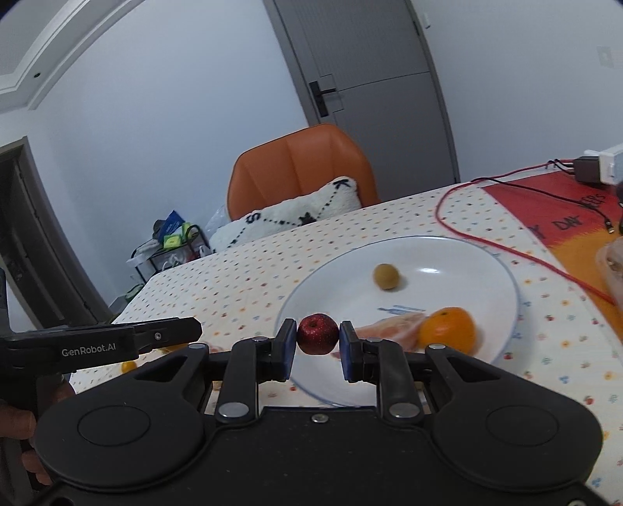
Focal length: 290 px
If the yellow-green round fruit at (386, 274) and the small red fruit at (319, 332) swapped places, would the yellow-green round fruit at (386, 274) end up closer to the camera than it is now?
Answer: Yes
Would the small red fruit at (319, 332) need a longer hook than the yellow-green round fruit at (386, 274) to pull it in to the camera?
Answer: No
